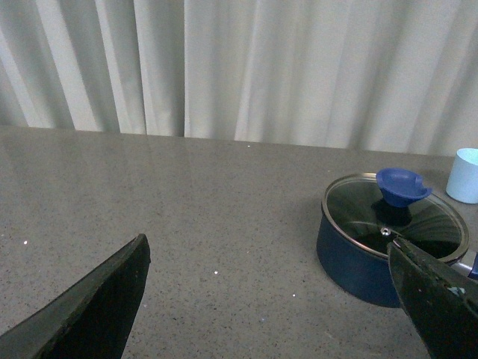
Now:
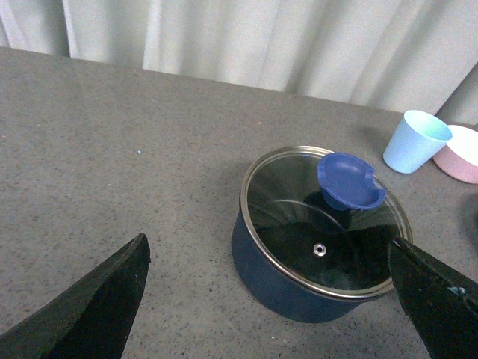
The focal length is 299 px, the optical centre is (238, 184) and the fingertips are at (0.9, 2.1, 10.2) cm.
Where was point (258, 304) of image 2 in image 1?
[343, 292]
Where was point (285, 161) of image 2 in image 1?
[353, 186]
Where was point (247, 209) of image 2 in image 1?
[328, 210]
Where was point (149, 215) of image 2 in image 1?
[252, 231]
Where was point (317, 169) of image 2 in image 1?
[377, 178]
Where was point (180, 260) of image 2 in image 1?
[278, 260]
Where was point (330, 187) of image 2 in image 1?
[386, 186]
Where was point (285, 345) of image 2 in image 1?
[370, 322]
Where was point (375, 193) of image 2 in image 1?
[424, 190]
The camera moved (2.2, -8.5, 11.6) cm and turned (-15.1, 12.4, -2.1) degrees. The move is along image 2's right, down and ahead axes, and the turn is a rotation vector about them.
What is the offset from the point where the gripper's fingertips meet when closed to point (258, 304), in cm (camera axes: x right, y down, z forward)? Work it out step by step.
Match in image 1: (343, 292)
Lens distortion: small
Without the rotation = (343, 292) rotated by (15.1, -12.4, 2.1) degrees = (268, 208)
Disparity in y = 208 - 304 = -96 px
Pixels from centre = 208 - 184 = 24 px
Depth = (focal length · move down - pixels from centre · move ahead) / disparity = (299 · (-8.5) - 24 · 11.6) / (-96) = (-2541.5 - 278.4) / (-96) = -2819.9 / (-96) = 29.4 cm
Right of the camera = (x - centre x) · depth / focal length = (258 - 238) · 29.4 / 299 = 2.0 cm
Down from the camera = (y - centre y) · depth / focal length = (304 - 184) · 29.4 / 299 = 11.8 cm
From the fingertips = (right, down, depth) - fingertips = (2.0, 11.8, 29.4) - (0.9, 2.1, 10.2) = (1.1, 9.7, 19.2) cm
Between the fingers? no
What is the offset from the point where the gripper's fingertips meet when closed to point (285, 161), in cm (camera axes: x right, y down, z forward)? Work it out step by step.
Match in image 1: (353, 186)
Lens distortion: small
Without the rotation = (353, 186) rotated by (15.1, -12.4, 2.1) degrees = (287, 110)
Disparity in y = 110 - 161 = -51 px
Pixels from centre = 110 - 184 = -74 px
Depth = (focal length · move down - pixels from centre · move ahead) / disparity = (299 · (-8.5) - (-74) · 11.6) / (-51) = (-2541.5 - (-858.4)) / (-51) = -1683.1 / (-51) = 33.0 cm
Right of the camera = (x - centre x) · depth / focal length = (285 - 238) · 33.0 / 299 = 5.2 cm
Down from the camera = (y - centre y) · depth / focal length = (161 - 184) · 33.0 / 299 = -2.5 cm
From the fingertips = (right, down, depth) - fingertips = (5.2, -2.5, 33.0) - (0.9, 2.1, 10.2) = (4.3, -4.6, 22.8) cm
Between the fingers? no
